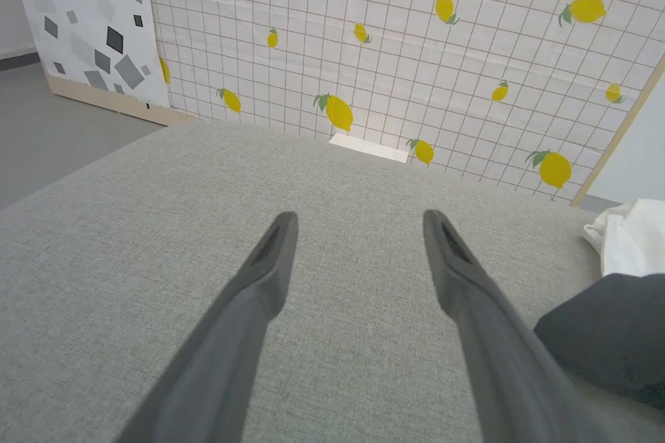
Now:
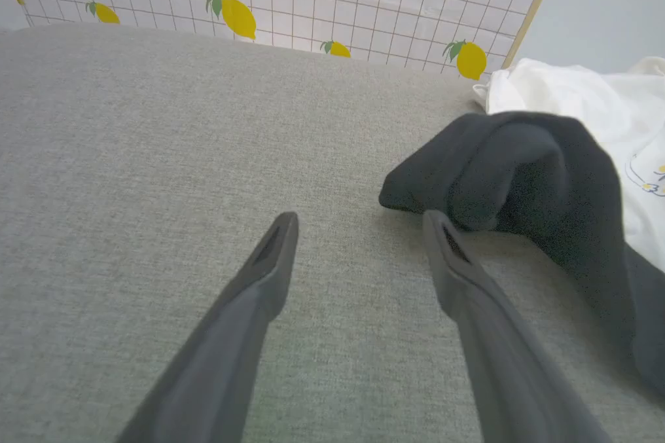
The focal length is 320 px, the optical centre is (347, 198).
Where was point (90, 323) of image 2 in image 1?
[271, 431]
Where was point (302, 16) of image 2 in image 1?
[395, 117]
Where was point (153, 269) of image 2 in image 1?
[318, 385]
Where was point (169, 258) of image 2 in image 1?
[330, 377]
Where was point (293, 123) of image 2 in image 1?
[420, 248]
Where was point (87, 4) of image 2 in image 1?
[218, 90]
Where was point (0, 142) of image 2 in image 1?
[189, 236]
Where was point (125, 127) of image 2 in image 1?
hidden
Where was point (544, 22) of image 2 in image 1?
[632, 137]
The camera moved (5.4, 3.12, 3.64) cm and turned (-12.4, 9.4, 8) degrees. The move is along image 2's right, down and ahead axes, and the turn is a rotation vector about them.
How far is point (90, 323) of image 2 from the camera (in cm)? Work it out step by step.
In image 1: (271, 431)
Lens distortion: too large to triangulate
Depth by eye ≈ 12.1 cm
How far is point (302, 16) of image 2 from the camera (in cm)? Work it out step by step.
In image 1: (395, 117)
Lens distortion: small
With the camera's turn undone = (395, 117) rotated by (12.4, -9.4, -8) degrees = (326, 36)
Parallax in x = 326 - 302 = 24 px
Pixels from centre = 326 - 347 = -21 px
Depth = (focal length × move right - pixels from centre × move ahead) / parallax = (320 × 5.4 - (-21) × 3.64) / 24 = (1728 - (-76.44)) / 24 = 1804.44 / 24 = 75.2 cm
